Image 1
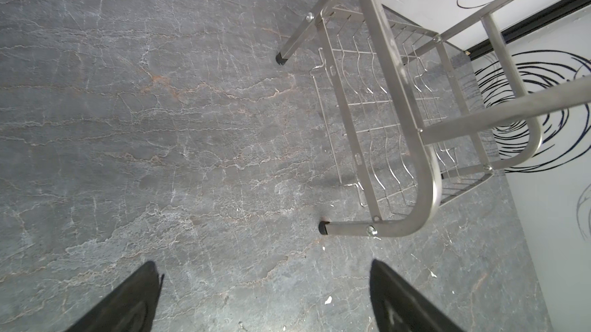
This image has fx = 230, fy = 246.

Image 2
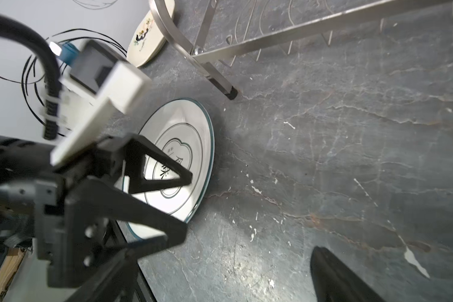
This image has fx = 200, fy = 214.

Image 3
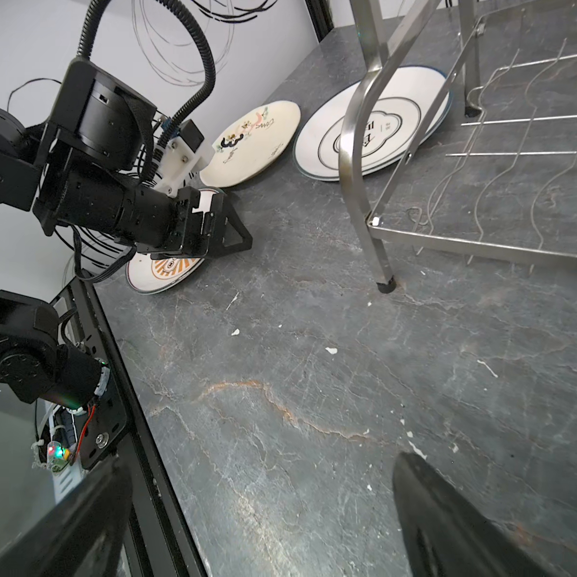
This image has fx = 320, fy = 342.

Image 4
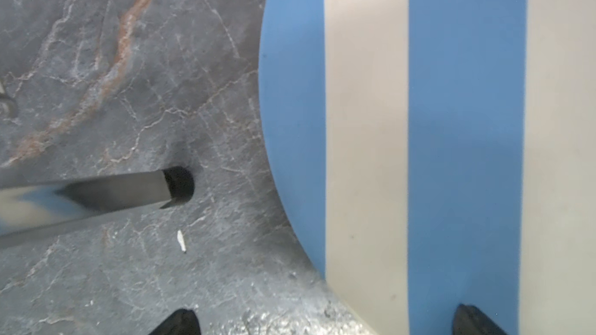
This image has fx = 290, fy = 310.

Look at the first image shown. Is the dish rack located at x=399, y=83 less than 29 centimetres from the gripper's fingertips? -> yep
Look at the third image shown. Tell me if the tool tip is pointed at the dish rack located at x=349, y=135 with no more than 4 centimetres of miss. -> nope
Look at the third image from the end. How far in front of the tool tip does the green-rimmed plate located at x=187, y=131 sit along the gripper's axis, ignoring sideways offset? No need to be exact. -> The green-rimmed plate located at x=187, y=131: 23 centimetres.
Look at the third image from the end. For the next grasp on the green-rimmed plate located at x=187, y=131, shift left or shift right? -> Left for the green-rimmed plate located at x=187, y=131.
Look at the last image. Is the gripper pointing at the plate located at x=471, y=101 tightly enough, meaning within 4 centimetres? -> nope
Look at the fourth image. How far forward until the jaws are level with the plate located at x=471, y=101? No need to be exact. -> Estimated 3 centimetres.
